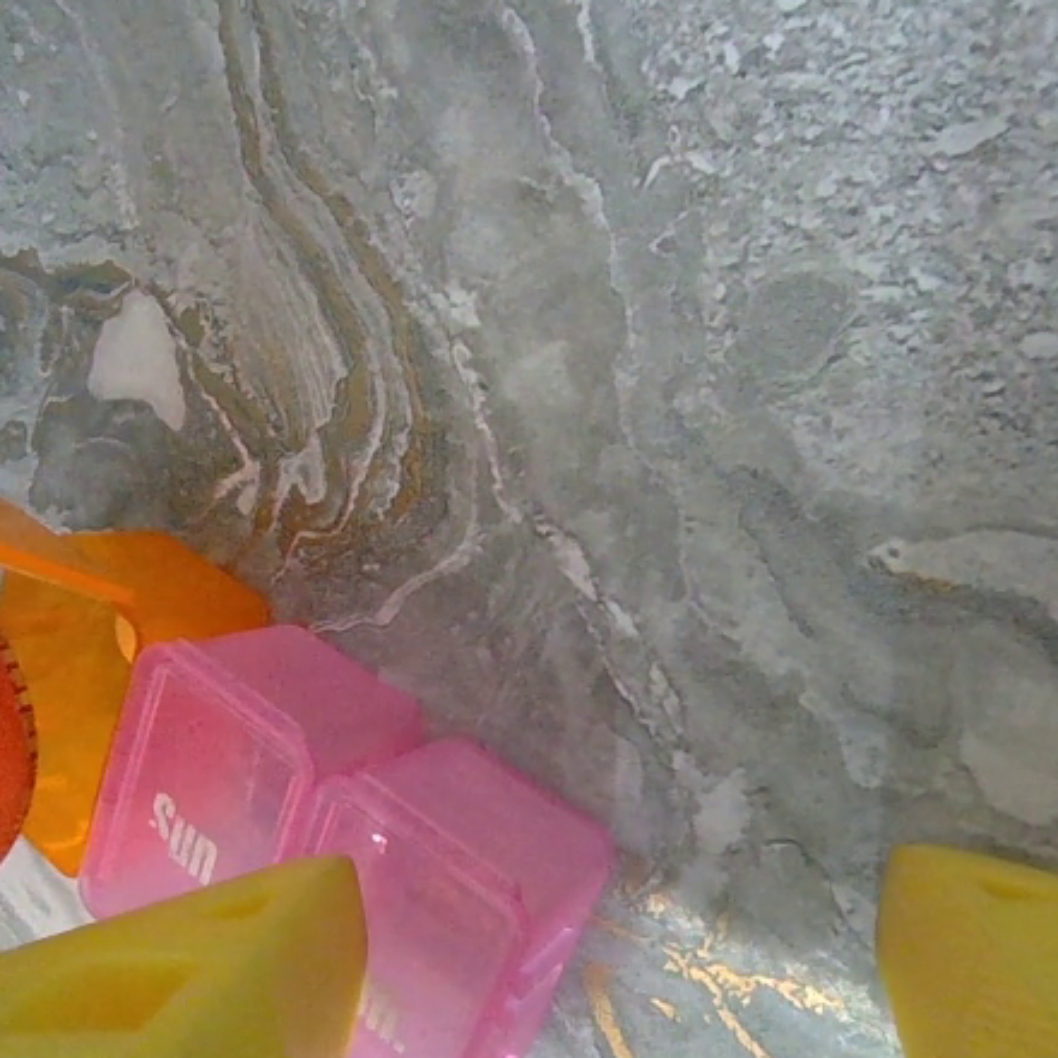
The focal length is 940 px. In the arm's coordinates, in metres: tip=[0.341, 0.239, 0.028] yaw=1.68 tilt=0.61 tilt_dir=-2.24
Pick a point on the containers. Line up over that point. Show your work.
Containers: at (323, 825)
Where the gripper would land: (675, 850)
Error right in the image: about -0.031 m
Error up in the image: about 0.005 m
Image right, in the arm's axes = (cos(yaw), sin(yaw)) = (cos(1.68), sin(1.68)) = (-0.109, 0.994)
Image up, in the arm's axes = (-sin(yaw), cos(yaw)) = (-0.994, -0.109)
Move = error right * image right + error up * image up = -0.031 * (-0.109, 0.994) + 0.005 * (-0.994, -0.109) = (-0.002, -0.031) m
New position = tip + move = (0.341, 0.239) + (-0.002, -0.031) = (0.339, 0.208) m
Distance to move = sqrt((-0.002)^2 + (-0.031)^2) = 0.031 m
Lined up to begin with (within 0.02 m)? 0.031 >= 0.02, so no
